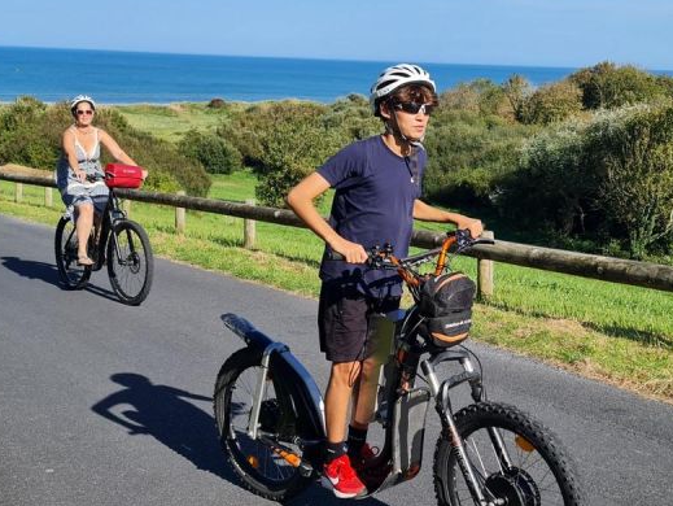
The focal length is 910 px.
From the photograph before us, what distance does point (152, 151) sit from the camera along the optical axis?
43.6 meters

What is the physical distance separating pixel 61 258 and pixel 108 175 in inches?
57.7

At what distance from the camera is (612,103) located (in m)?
52.6

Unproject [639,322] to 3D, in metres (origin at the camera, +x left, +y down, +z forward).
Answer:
(-3.09, 0.71, 9.25)

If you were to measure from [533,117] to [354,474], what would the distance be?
5617 cm

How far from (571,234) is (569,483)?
3297 centimetres

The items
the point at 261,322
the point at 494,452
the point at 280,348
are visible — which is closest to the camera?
the point at 494,452

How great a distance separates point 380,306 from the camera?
4235mm

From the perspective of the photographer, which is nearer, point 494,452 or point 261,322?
point 494,452

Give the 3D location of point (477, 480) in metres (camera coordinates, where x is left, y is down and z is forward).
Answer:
(-0.60, 0.96, 3.83)

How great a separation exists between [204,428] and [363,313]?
2138mm

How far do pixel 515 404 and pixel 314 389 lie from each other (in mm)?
2422

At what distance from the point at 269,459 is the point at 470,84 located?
69708 mm

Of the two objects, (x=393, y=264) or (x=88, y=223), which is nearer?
(x=393, y=264)

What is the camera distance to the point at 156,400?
6.43m

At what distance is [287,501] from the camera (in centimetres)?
468

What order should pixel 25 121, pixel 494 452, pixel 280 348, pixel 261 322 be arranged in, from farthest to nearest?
1. pixel 25 121
2. pixel 261 322
3. pixel 280 348
4. pixel 494 452

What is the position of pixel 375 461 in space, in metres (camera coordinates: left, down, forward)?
(-0.18, 0.98, 4.25)

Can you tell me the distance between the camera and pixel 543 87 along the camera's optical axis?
2396 inches

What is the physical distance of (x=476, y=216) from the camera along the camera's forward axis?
3816 centimetres

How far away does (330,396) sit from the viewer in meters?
4.31

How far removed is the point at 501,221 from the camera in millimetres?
38572

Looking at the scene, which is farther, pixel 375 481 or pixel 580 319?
pixel 580 319
